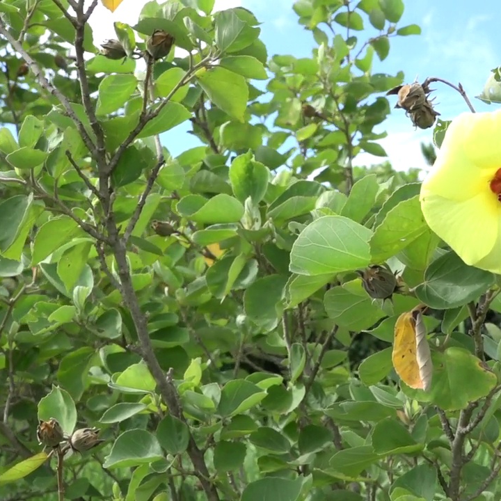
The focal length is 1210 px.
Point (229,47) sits eighty centimetres from the camera.
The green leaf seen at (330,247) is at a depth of sixty-two centimetres.
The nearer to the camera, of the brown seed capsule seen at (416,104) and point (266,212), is the brown seed capsule seen at (416,104).
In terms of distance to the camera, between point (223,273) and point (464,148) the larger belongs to point (223,273).
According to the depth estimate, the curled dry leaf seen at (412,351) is sixty-four centimetres from the camera.
